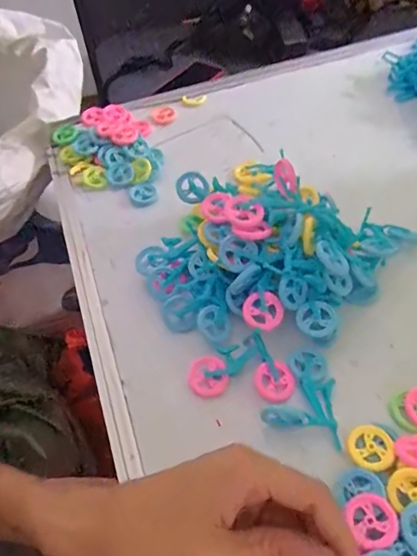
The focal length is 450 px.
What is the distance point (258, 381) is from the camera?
0.333 metres

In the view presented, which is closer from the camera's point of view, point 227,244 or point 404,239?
point 227,244

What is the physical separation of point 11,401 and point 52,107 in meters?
0.410

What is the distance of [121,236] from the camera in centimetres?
43.8

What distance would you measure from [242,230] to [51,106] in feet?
1.251

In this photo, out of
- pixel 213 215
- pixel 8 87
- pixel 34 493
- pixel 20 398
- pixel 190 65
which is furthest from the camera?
pixel 190 65

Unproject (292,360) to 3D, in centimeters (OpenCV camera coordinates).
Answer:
(6.3, 6.2, 33.8)

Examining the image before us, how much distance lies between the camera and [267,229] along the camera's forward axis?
1.129 ft

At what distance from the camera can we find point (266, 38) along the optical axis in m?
1.065

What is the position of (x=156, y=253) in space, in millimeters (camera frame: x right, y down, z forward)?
(-46, -21, 396)

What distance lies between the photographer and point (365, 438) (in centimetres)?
29.8

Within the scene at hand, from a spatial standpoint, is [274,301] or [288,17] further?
[288,17]

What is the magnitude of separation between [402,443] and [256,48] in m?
1.014

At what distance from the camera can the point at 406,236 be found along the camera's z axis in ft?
1.335

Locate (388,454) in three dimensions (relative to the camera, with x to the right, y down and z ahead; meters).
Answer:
(0.117, 0.115, 0.292)

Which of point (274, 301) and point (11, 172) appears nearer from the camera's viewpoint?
point (274, 301)

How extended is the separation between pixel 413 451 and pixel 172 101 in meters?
0.478

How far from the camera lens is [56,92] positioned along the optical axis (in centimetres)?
60.0

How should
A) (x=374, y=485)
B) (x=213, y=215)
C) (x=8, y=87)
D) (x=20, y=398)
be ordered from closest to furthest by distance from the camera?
(x=374, y=485) < (x=213, y=215) < (x=20, y=398) < (x=8, y=87)

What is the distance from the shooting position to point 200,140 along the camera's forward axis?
524 mm

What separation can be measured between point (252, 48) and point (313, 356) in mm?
941

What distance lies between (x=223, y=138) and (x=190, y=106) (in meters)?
0.088

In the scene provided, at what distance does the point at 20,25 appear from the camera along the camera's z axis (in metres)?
0.669
